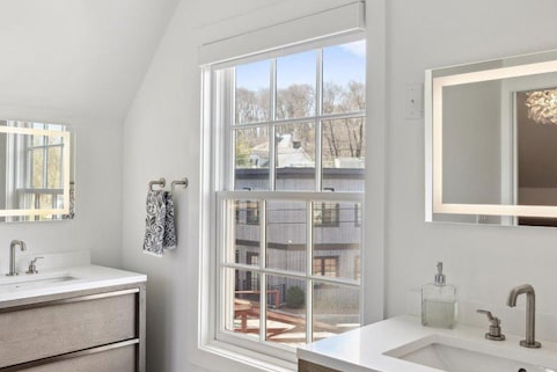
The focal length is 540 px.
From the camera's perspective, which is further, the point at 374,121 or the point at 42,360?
the point at 42,360

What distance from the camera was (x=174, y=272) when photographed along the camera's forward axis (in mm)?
2931

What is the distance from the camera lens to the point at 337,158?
2268mm

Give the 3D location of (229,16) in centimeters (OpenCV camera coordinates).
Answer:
(-24, -82, 262)

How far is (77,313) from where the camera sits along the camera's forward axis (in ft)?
8.32

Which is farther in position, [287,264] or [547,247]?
[287,264]

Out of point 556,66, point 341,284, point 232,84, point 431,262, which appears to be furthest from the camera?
point 232,84

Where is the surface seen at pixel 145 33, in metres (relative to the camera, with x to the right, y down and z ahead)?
(-0.72, -0.83, 2.95)

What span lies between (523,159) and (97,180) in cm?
241

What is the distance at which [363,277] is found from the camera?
2059 mm

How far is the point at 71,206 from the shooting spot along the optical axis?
10.0 ft

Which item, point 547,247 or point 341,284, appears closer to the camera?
point 547,247

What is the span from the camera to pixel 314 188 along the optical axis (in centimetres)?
234

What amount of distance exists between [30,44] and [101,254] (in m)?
1.24

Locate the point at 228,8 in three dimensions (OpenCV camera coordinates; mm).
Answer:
(-242, -865, 2629)

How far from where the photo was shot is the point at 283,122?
247 centimetres

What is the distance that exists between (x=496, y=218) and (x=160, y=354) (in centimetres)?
209

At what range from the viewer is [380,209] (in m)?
2.00

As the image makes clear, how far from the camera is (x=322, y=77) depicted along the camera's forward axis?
91.8 inches

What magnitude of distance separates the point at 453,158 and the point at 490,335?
58 centimetres

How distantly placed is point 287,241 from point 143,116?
128 cm

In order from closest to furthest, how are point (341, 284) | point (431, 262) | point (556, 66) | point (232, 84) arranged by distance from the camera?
1. point (556, 66)
2. point (431, 262)
3. point (341, 284)
4. point (232, 84)

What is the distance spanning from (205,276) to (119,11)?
143cm
